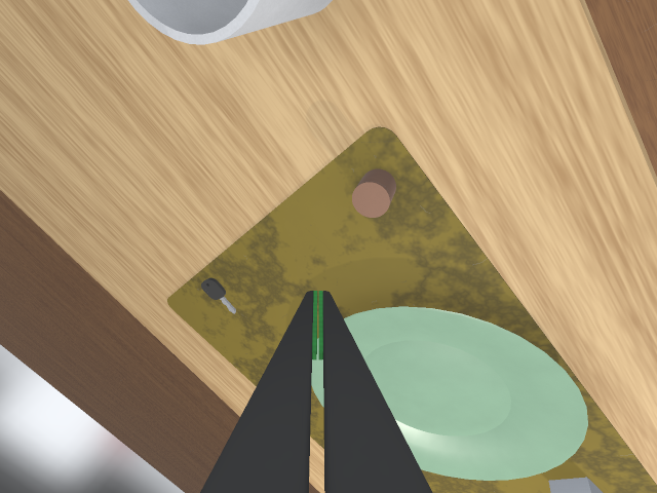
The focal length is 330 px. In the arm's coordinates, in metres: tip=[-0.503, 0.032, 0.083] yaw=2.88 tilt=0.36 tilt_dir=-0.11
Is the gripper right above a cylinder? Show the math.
Cylinder: pixel (374, 193)
Where the gripper would land: (365, 208)
Error right in the image: about 0.005 m
Error up in the image: about 0.011 m
Image right, in the arm's axes = (cos(yaw), sin(yaw)) = (cos(2.88), sin(2.88)) = (-0.966, 0.259)
Image up, in the arm's axes = (-sin(yaw), cos(yaw)) = (-0.259, -0.966)
Move = error right * image right + error up * image up = 0.005 * (-0.966, 0.259) + 0.011 * (-0.259, -0.966) = (-0.008, -0.009) m
Target = tip + move = (-0.503, 0.032) + (-0.008, -0.009) = (-0.511, 0.023) m
Distance to move = sqrt((-0.008)^2 + (-0.009)^2) = 0.012 m
Lined up (within 0.02 m)? 0.012 < 0.02, so yes
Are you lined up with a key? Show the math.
Key: pixel (217, 292)
Where the gripper would land: (365, 208)
Error right in the image: about -0.150 m
Error up in the image: about -0.136 m
Image right, in the arm's axes = (cos(yaw), sin(yaw)) = (cos(2.88), sin(2.88)) = (-0.966, 0.259)
Image up, in the arm's axes = (-sin(yaw), cos(yaw)) = (-0.259, -0.966)
Move = error right * image right + error up * image up = -0.150 * (-0.966, 0.259) + (-0.136) * (-0.259, -0.966) = (0.180, 0.093) m
Target = tip + move = (-0.503, 0.032) + (0.180, 0.093) = (-0.323, 0.125) m
Distance to move = sqrt(0.180^2 + 0.093^2) = 0.203 m
Lined up (within 0.02 m)? 0.203 >= 0.02, so no
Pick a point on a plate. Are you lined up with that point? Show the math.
Plate: pixel (468, 392)
Where the gripper would land: (365, 208)
Error right in the image: about 0.106 m
Error up in the image: about -0.176 m
Image right, in the arm's axes = (cos(yaw), sin(yaw)) = (cos(2.88), sin(2.88)) = (-0.966, 0.259)
Image up, in the arm's axes = (-sin(yaw), cos(yaw)) = (-0.259, -0.966)
Move = error right * image right + error up * image up = 0.106 * (-0.966, 0.259) + (-0.176) * (-0.259, -0.966) = (-0.057, 0.197) m
Target = tip + move = (-0.503, 0.032) + (-0.057, 0.197) = (-0.560, 0.229) m
Distance to move = sqrt((-0.057)^2 + 0.197^2) = 0.205 m
Lined up (within 0.02 m)? 0.205 >= 0.02, so no
